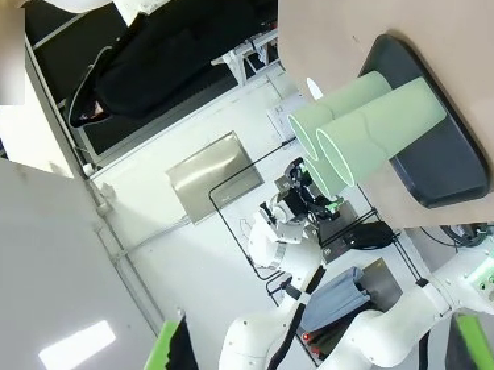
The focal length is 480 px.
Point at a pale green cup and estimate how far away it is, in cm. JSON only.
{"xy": [365, 137], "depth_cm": 56.8}
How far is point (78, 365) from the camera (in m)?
2.46
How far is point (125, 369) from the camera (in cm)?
299.5
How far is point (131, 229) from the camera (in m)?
4.42
